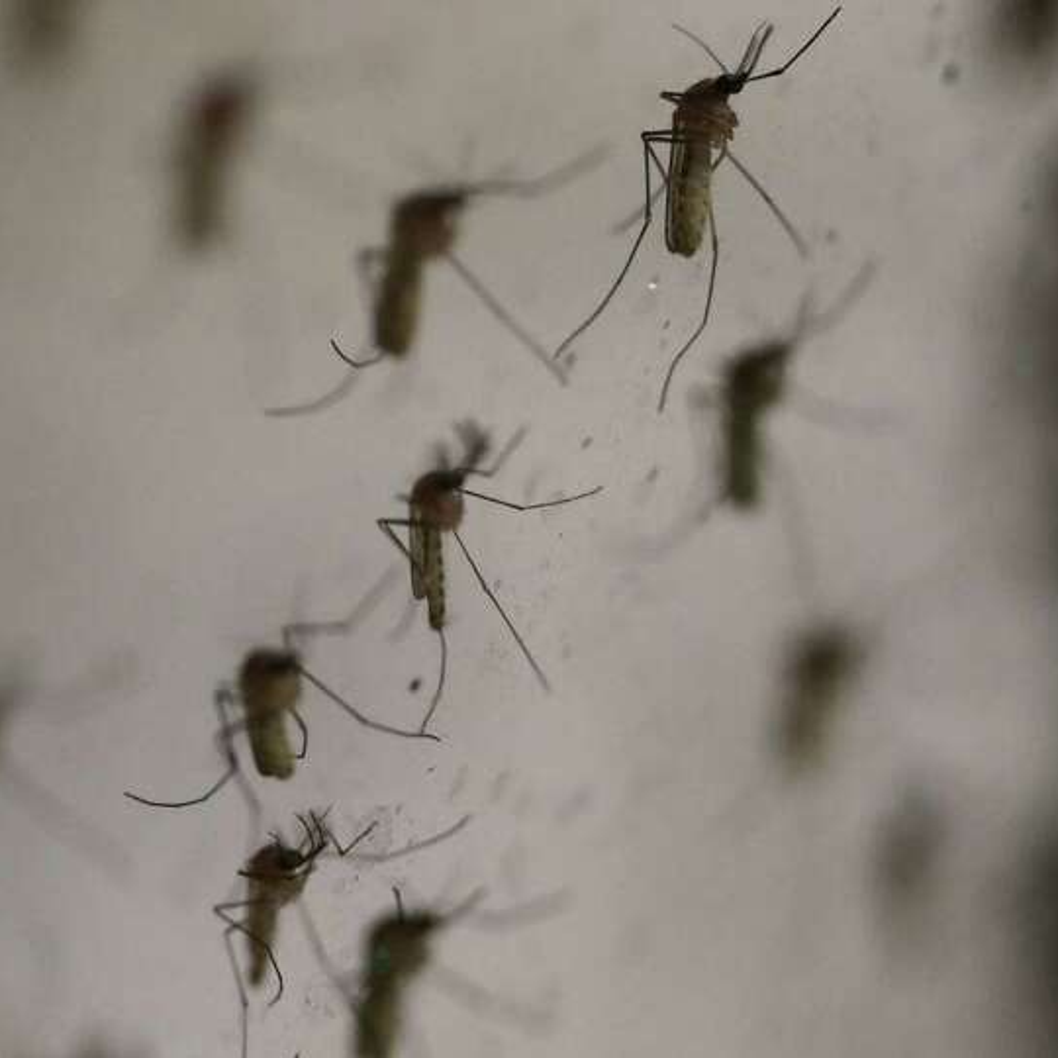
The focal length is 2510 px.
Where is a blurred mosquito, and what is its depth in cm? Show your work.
Pixel: (412, 261)
Endpoints: (267, 414), (600, 147)
Apparent span = √((600 − 267)² + (414 − 147)²) = 427 px
Physical span ≈ 1.1 cm
Depth = focal length × physical span / apparent span = 2510 × 1.1 / 427 = 6.5 cm
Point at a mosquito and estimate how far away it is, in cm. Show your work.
Pixel: (698, 173)
Endpoints: (659, 408), (765, 24)
Apparent span = √((765 − 659)² + (408 − 24)²) = 398 px
Physical span ≈ 1.0 cm
Depth = focal length × physical span / apparent span = 2510 × 1.0 / 398 = 6.3 cm
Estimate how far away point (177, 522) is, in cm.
6.2
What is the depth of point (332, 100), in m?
0.062
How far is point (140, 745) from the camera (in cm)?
6.3
